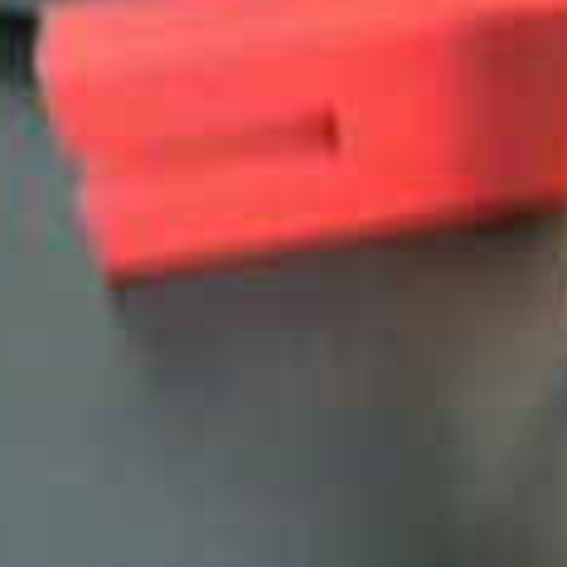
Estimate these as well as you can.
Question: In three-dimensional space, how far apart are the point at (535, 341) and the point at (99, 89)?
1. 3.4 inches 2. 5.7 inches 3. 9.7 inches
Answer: 1.

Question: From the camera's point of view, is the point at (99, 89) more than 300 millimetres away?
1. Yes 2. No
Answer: 2.

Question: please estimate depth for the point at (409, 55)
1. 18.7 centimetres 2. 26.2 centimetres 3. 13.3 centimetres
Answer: 3.

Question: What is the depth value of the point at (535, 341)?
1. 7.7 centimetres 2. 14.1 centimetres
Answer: 2.

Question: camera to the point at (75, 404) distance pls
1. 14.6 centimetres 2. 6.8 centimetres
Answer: 1.

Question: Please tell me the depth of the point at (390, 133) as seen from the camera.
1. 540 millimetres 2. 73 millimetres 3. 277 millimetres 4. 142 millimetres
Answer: 4.

